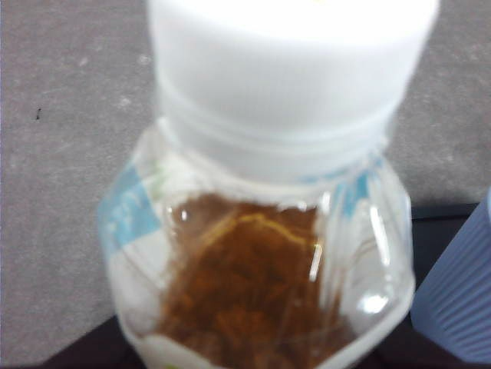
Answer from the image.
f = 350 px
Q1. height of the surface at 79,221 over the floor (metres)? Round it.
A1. 0.00 meters

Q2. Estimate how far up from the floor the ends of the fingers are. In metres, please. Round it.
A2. 0.12 meters

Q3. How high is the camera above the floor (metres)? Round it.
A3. 0.23 meters

